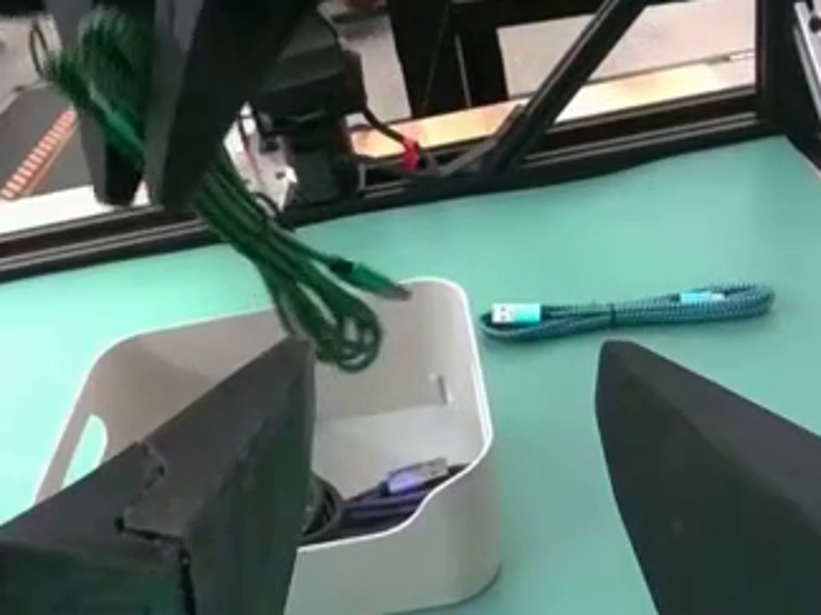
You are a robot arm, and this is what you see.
the white tray @ 442,537 fingertip range (cm) = 26.2
